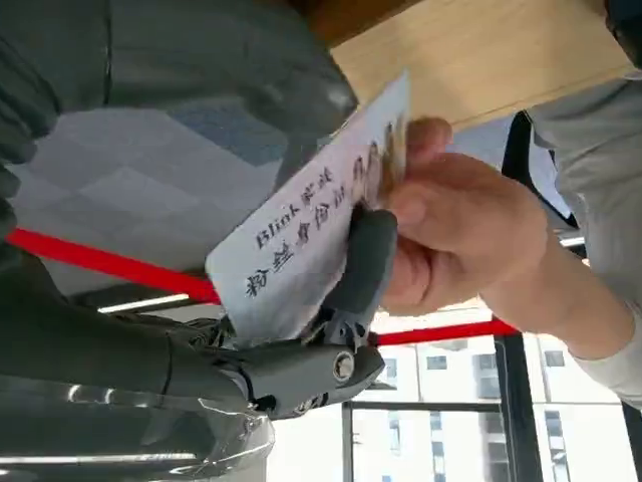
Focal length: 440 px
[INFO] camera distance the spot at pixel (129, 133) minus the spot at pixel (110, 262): 1.0 meters
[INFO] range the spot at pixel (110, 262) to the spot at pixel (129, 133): 1.2 meters
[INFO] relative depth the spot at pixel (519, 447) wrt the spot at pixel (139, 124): 1.1 meters
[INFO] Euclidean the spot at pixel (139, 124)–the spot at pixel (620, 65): 1.7 meters
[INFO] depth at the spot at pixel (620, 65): 0.4 meters
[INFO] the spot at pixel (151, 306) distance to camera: 4.2 meters
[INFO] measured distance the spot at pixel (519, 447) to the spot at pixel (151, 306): 3.3 meters
